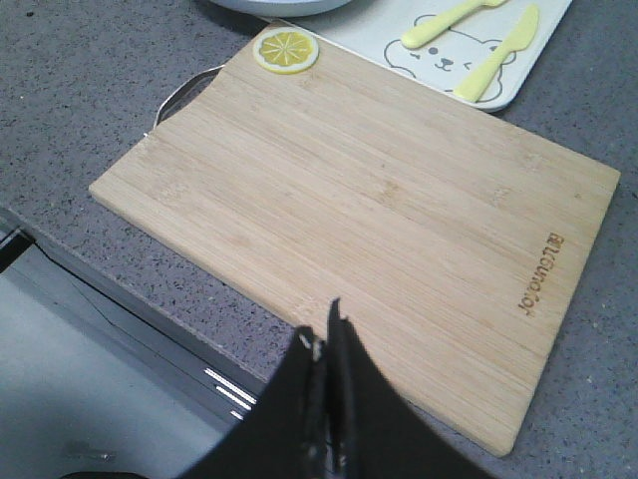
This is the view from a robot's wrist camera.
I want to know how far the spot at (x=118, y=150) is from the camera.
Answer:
~15.8 inches.
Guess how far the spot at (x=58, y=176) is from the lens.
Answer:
~15.2 inches.
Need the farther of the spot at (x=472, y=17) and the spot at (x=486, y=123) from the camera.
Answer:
The spot at (x=472, y=17).
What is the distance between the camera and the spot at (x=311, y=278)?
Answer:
~13.0 inches.
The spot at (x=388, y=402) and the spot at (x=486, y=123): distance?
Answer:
~14.6 inches.
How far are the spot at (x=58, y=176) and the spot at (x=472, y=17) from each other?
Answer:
~16.3 inches.
